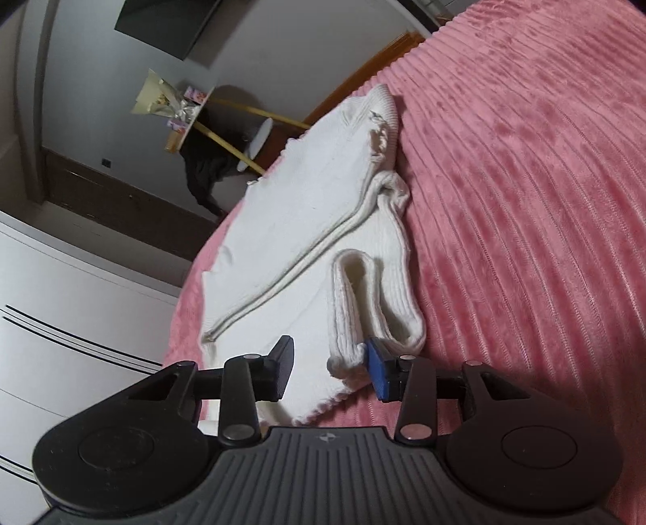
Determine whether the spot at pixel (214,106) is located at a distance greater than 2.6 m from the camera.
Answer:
No
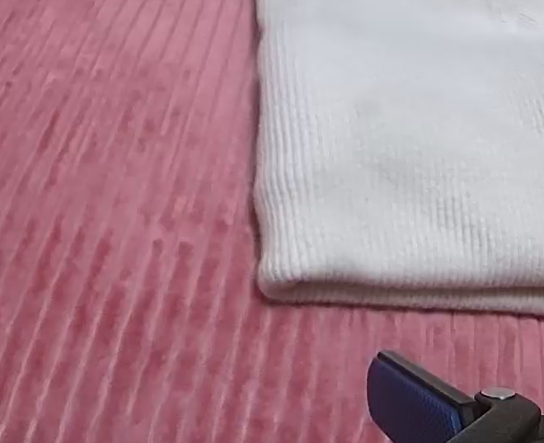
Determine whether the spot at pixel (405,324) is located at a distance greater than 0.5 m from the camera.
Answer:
No
